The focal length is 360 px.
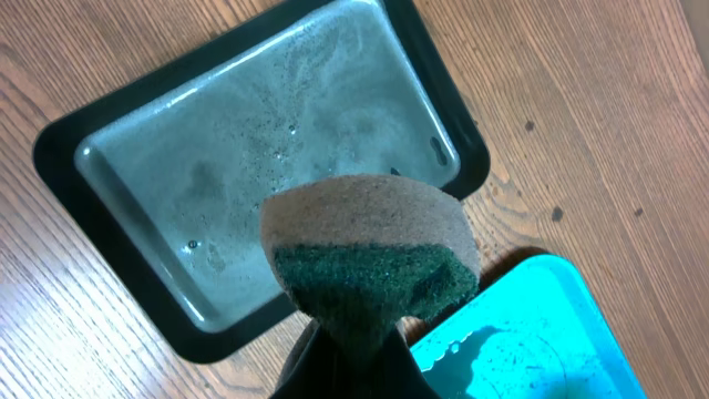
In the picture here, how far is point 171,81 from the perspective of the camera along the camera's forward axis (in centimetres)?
24.8

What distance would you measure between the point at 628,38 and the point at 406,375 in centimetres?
42.9

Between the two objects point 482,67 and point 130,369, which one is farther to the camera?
point 482,67

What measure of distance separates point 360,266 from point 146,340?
0.910ft

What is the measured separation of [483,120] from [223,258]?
0.250 metres

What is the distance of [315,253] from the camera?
6.9cm

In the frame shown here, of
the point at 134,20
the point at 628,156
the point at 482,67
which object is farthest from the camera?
the point at 628,156

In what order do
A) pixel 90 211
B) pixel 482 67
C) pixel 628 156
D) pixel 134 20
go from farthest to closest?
pixel 628 156 → pixel 482 67 → pixel 134 20 → pixel 90 211

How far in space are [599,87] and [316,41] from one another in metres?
0.275

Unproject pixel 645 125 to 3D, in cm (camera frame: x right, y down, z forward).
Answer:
(29.3, -7.6, 36.0)

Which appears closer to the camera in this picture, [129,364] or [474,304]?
[129,364]

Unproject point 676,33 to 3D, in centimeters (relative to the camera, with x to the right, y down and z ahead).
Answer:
(32.2, -16.8, 35.9)

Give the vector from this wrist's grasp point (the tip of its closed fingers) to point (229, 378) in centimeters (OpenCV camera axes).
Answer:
(-10.1, 11.0, 19.4)

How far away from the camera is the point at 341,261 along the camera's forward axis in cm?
6.9

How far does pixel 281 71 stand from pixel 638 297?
1.373 ft

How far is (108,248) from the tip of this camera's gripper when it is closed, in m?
0.210

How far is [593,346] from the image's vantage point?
36.0 cm

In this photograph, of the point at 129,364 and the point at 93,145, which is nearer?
the point at 93,145

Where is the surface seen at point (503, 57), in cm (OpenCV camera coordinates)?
(13.2, -12.8, 32.0)

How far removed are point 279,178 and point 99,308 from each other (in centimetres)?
16.4

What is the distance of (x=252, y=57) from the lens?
26.9 centimetres

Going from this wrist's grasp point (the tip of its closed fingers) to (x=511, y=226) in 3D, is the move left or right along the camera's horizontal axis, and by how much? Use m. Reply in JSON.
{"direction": "right", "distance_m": 0.146}

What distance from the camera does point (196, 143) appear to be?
26.6 centimetres

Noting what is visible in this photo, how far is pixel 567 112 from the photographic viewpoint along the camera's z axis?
339 millimetres

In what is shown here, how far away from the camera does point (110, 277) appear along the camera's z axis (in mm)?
265

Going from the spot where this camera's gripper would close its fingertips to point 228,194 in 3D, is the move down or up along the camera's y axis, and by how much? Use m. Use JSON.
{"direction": "up", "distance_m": 0.038}

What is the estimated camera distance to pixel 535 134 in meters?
0.333
